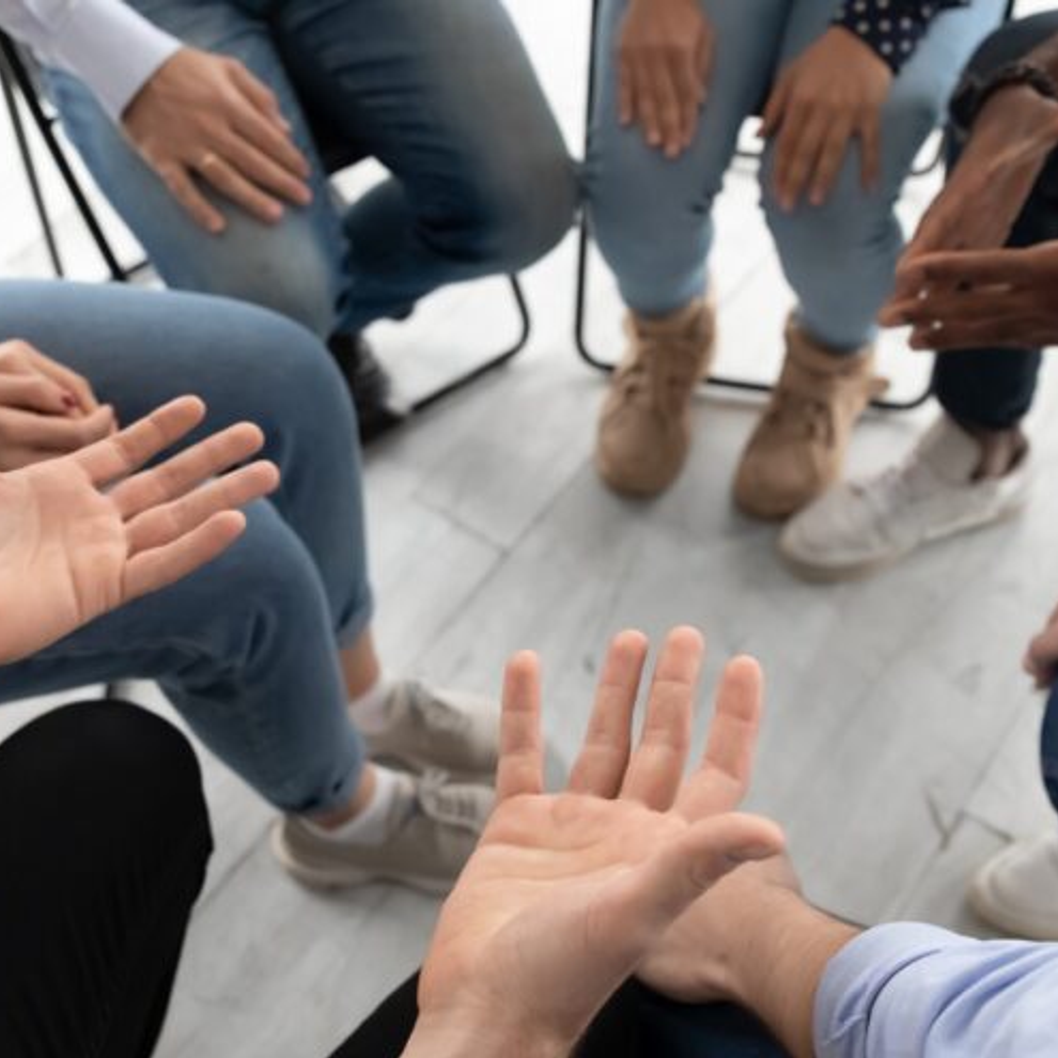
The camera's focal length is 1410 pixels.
Q1. Measure the straight-line distance from the white sneaker seen at (900, 509) to the beige boot seen at (804, 428).
A1. I get 0.4 ft.

Q2. From where this photo was taken, how far away is the spot at pixel (415, 514)?
A2. Maybe 4.4 ft.

Q3. what depth is the white sneaker seen at (900, 509) at
A3. Roughly 4.2 ft.

Q4. Determine whether the spot at pixel (381, 84) is positioned farther from the camera than the beige boot seen at (804, 428). Return a boolean.
A4. False

Q5. What's the distance to the spot at pixel (975, 757) from the camera position?
A5. The depth is 3.9 ft.

Q6. Please tell me the depth of the spot at pixel (396, 732) as seen from the camera.
A6. Roughly 3.8 ft from the viewpoint.

